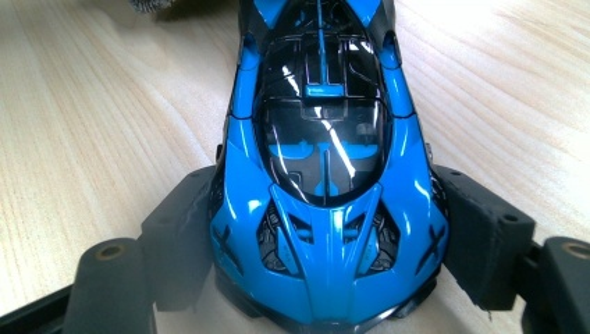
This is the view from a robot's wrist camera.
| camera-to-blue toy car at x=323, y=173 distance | 8.7 cm. |
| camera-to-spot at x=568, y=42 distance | 15.3 cm. |
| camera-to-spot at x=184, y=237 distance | 6.6 cm. |
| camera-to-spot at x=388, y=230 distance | 8.2 cm. |
